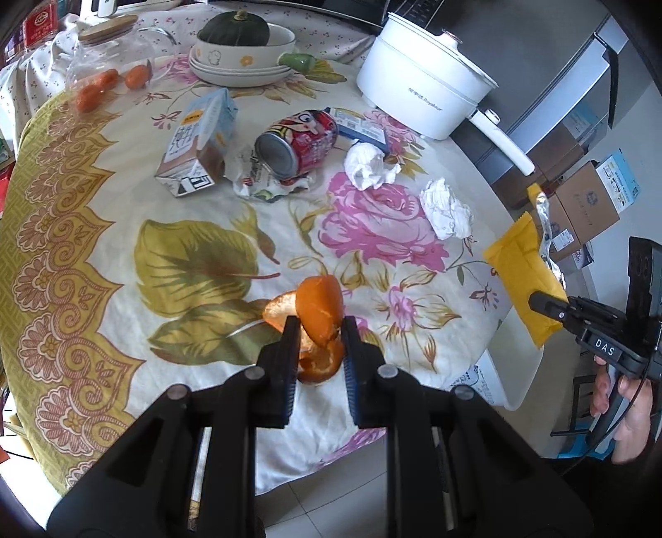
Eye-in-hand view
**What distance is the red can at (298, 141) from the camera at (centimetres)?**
20.4 cm

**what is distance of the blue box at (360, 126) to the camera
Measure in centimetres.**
29.2 cm

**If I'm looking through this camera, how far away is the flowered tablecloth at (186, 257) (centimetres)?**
17.9 cm

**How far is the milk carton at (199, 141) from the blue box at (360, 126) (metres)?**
0.208 m

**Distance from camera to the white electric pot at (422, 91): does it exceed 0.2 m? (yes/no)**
yes

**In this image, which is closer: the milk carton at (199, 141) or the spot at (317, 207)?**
the milk carton at (199, 141)

